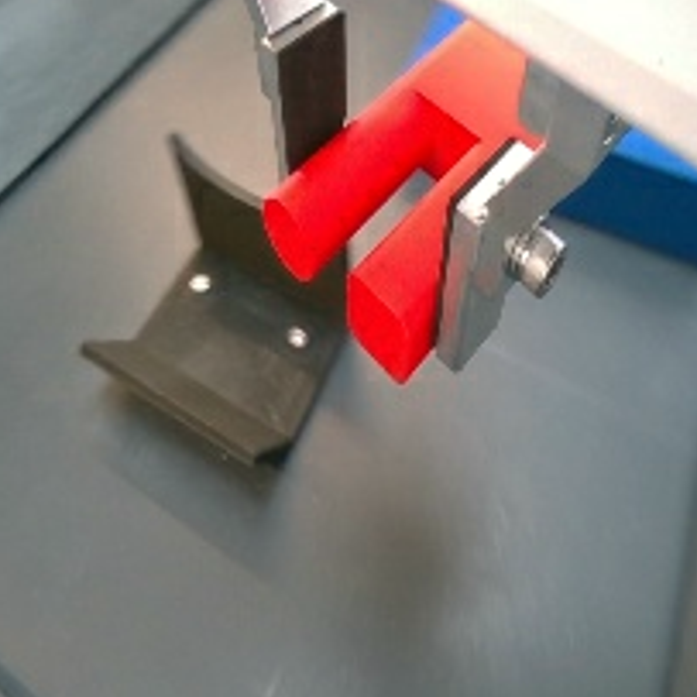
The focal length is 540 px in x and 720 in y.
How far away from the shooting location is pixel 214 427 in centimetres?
27.4

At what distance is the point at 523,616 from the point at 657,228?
216mm

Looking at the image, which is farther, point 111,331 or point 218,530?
point 111,331

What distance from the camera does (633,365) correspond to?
31.9 centimetres

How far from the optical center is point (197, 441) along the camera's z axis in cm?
31.3

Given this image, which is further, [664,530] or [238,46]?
[238,46]

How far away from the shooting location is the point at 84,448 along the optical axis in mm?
315

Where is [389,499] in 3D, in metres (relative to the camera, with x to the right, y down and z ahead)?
(0.022, 0.062, 0.290)

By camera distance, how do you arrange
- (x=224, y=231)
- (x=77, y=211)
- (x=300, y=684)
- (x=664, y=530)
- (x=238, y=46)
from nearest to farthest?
(x=300, y=684) < (x=664, y=530) < (x=224, y=231) < (x=77, y=211) < (x=238, y=46)

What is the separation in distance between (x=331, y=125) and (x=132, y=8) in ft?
1.435

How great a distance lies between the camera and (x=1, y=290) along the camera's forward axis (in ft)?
1.230

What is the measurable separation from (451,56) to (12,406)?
0.308 m

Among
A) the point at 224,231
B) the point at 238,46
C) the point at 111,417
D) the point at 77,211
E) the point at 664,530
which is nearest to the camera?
the point at 664,530

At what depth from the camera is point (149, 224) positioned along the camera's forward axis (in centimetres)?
39.7

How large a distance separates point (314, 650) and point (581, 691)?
4.93 inches

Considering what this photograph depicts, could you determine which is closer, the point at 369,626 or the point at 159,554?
the point at 369,626

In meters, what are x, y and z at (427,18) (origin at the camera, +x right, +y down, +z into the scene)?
(0.074, -0.232, 0.502)

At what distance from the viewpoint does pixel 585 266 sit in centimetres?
35.6

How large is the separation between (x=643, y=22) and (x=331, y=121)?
95 mm

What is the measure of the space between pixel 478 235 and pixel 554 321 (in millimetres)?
262

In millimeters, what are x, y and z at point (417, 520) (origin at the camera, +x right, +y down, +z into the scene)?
(37, 69, 284)

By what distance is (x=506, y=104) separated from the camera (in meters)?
0.148

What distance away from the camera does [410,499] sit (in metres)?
0.289
